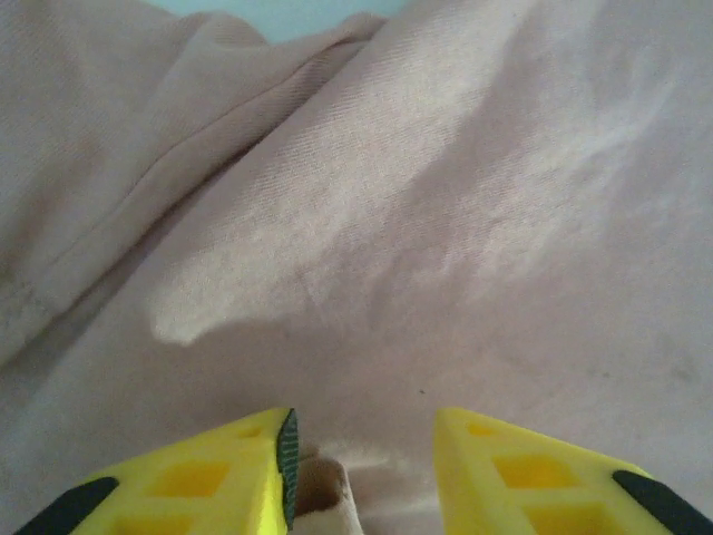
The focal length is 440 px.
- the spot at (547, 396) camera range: 5 inches.
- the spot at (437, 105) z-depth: 5 inches.
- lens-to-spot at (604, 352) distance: 5 inches.
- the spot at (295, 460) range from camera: 4 inches.
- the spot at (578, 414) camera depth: 5 inches.
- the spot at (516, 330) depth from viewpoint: 5 inches.
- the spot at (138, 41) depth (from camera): 4 inches.
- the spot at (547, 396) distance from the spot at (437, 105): 4 inches.
